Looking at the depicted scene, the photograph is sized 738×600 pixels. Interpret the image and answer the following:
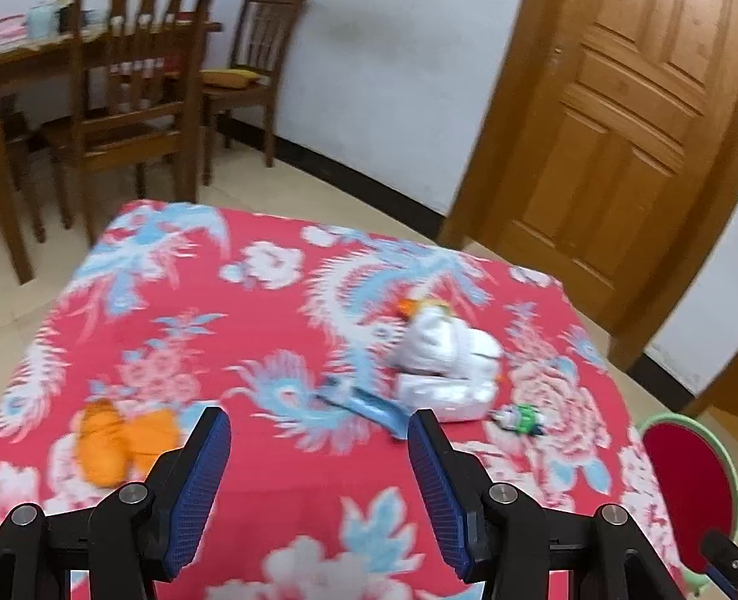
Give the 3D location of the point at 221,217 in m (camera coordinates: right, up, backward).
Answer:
(-0.164, 0.094, -0.414)

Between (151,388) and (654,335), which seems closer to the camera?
(151,388)

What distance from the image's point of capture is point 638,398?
1.262 metres

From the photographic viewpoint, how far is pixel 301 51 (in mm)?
1568

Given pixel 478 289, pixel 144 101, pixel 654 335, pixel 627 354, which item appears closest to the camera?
pixel 478 289

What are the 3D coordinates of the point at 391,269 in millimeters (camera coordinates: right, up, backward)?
(24, 33, -423)

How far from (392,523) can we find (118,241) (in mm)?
354

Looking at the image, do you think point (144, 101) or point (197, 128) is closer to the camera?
point (144, 101)

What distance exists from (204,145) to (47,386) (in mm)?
1674

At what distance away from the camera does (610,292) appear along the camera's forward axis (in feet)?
4.847

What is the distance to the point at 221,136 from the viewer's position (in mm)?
2028

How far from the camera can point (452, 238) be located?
161.0 cm

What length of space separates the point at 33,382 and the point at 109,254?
0.525ft

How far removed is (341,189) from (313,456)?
1.704m

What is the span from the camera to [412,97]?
1.428 metres

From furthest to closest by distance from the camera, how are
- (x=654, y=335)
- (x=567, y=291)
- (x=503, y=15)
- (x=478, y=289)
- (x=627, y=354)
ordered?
(x=567, y=291), (x=627, y=354), (x=654, y=335), (x=503, y=15), (x=478, y=289)

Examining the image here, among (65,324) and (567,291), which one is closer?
(65,324)

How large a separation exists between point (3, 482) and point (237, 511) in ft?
0.515

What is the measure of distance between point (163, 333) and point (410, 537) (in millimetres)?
232

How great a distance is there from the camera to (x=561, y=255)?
5.106ft

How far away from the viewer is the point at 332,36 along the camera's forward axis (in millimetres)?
1454

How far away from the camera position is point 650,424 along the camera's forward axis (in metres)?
0.394

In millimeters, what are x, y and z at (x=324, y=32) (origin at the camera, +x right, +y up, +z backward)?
(-164, 1200, -1465)
